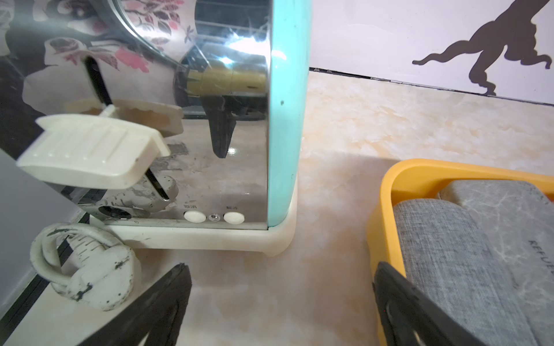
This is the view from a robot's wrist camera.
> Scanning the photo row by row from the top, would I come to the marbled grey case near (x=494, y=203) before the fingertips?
yes
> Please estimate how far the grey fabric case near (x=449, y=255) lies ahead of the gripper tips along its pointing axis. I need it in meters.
around 0.020 m
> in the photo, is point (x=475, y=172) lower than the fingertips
no
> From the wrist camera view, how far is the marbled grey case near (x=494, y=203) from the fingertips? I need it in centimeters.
around 17.5 cm
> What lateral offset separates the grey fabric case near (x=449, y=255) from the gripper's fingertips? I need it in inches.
right: 4.1 in
